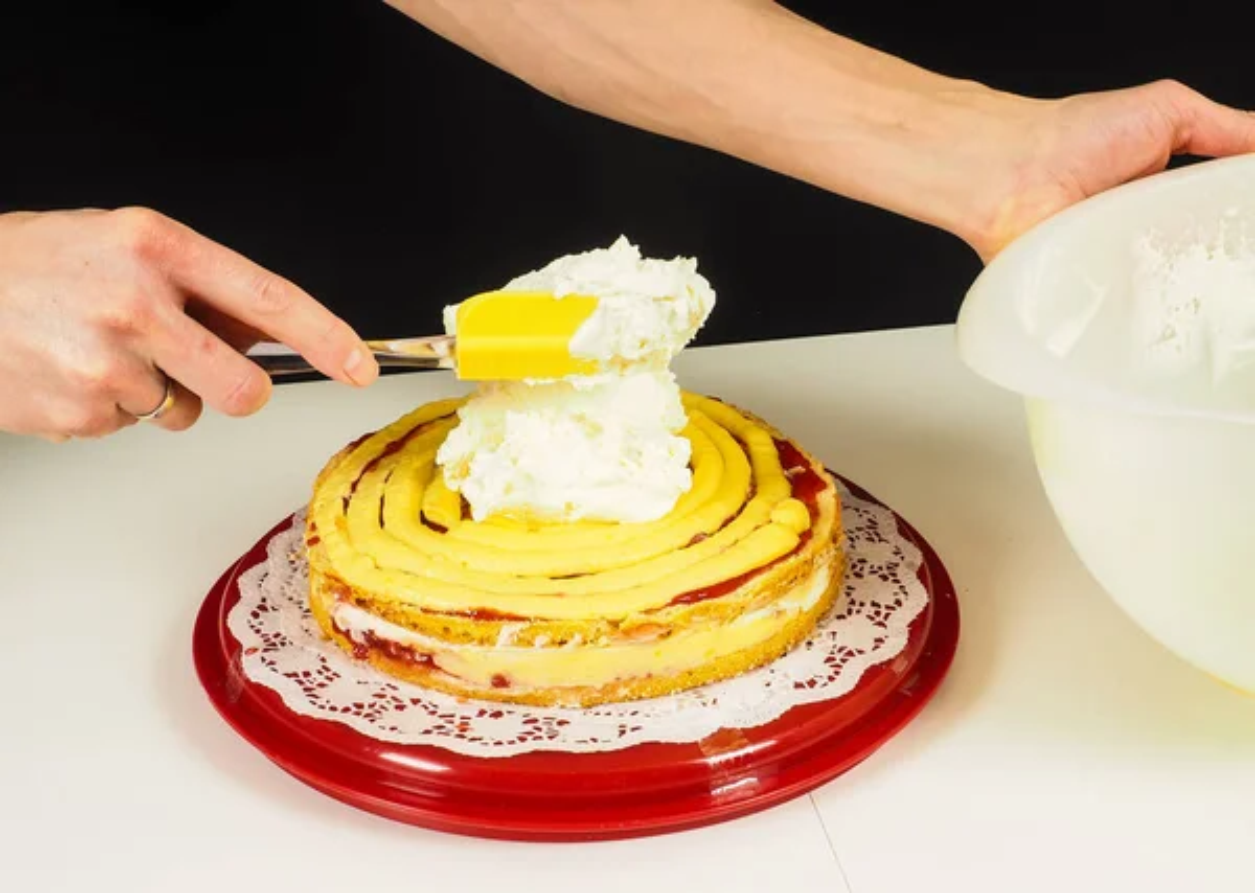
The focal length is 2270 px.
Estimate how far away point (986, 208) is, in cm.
116.2
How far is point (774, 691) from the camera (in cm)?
102.3
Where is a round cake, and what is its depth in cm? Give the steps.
Location: (574, 567)
Edges: (310, 576), (841, 563)
Apparent span = √((841 − 310)² + (576 − 563)²) = 531 px
Physical span ≈ 24.6 cm
Depth = focal length × physical span / apparent span = 2270 × 24.6 / 531 = 105.2 cm
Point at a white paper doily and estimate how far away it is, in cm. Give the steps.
Location: (605, 726)
Edges: (247, 676), (906, 638)
Apparent span = √((906 − 247)² + (676 − 638)²) = 660 px
Physical span ≈ 30.3 cm
Depth = focal length × physical span / apparent span = 2270 × 30.3 / 660 = 104.2 cm
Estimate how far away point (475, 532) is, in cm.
107.7
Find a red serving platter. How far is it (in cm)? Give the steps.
Location: (582, 774)
Edges: (243, 737), (933, 693)
Apparent span = √((933 − 243)² + (737 − 693)²) = 691 px
Physical span ≈ 29.7 cm
Depth = focal length × physical span / apparent span = 2270 × 29.7 / 691 = 97.6 cm
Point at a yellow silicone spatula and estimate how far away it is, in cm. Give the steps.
Location: (480, 341)
Edges: (258, 362), (588, 316)
Apparent span = √((588 − 258)² + (362 − 316)²) = 333 px
Physical span ≈ 15.7 cm
Depth = focal length × physical span / apparent span = 2270 × 15.7 / 333 = 107.0 cm
